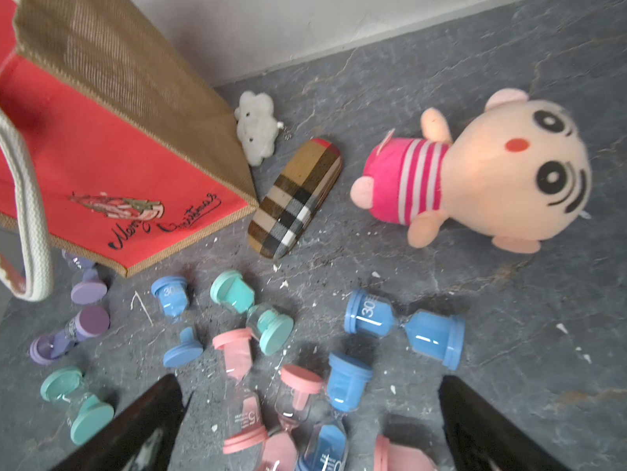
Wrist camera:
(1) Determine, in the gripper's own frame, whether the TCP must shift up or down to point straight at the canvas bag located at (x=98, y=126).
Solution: up
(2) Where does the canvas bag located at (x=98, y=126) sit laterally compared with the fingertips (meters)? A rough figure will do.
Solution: left by 0.18 metres
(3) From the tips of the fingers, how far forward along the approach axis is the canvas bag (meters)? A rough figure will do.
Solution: 0.17 metres
